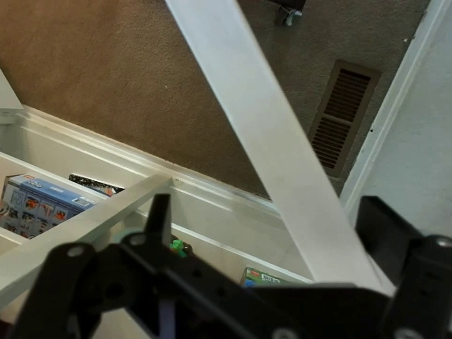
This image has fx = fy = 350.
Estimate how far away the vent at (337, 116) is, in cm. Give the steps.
Actual size: about 13.5 cm
Endpoints: (318, 109), (359, 125)
Size in pixels = sqrt((359 - 318)^2 + (125 - 109)^2) = 44 px
Distance = focal length * actual size / size in pixels = 350 * 13.5 / 44 = 107.4 cm
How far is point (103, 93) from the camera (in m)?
1.169
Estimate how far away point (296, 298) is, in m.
0.092
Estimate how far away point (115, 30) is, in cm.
113.2
